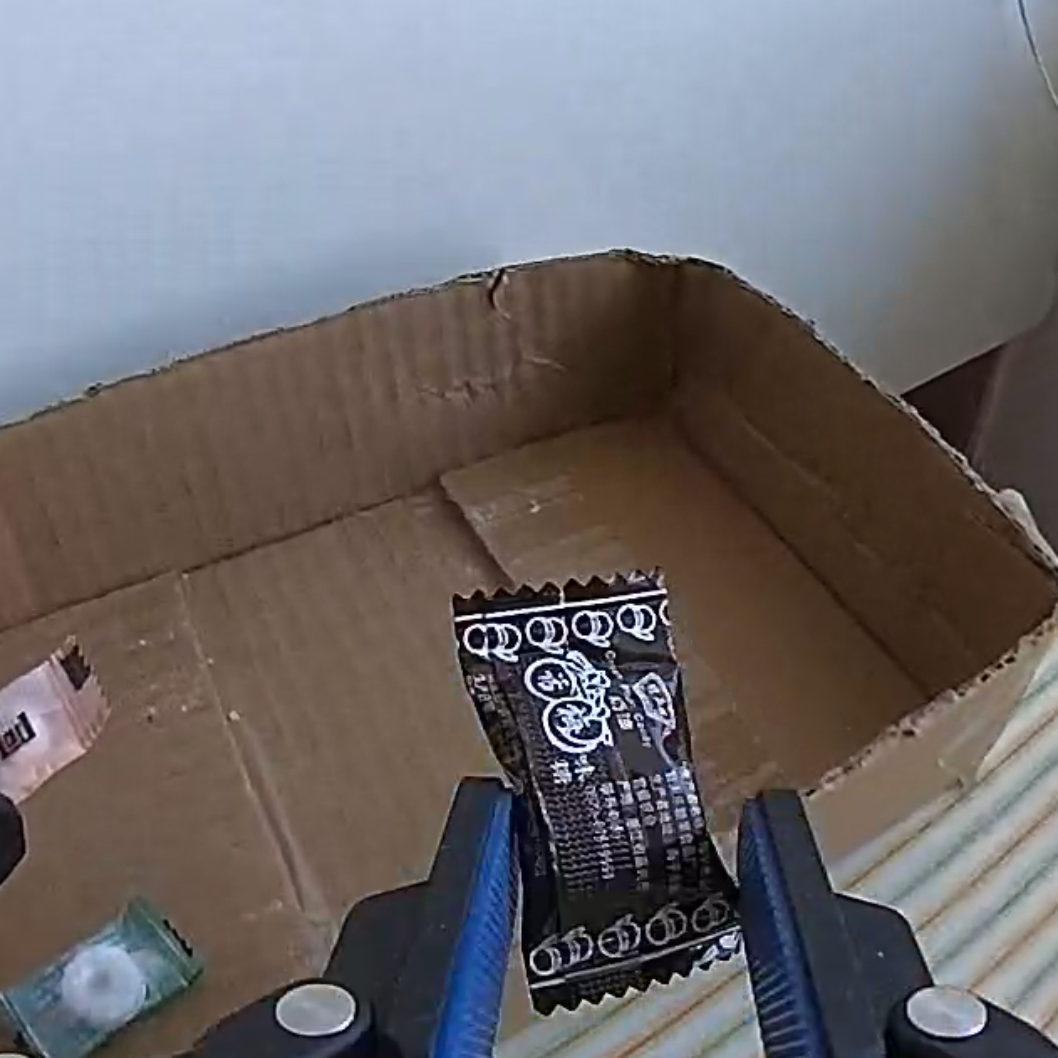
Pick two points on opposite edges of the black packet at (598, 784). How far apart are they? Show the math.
True size ≈ 5.0 cm
Edge pixels: (556, 584), (641, 984)
Size in the image = sqrt((641 - 556)^2 + (984 - 584)^2) = 409 px
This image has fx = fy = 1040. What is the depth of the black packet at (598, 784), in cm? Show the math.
Distance = focal length * true size / size in the image = 1040 * 5.0 / 409 = 12.7 cm
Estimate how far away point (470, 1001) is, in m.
0.085
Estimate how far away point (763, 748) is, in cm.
24.6
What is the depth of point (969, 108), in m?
0.453
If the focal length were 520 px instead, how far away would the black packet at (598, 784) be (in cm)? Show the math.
Distance = focal length * true size / size in the image = 520 * 5.0 / 409 = 6.4 cm
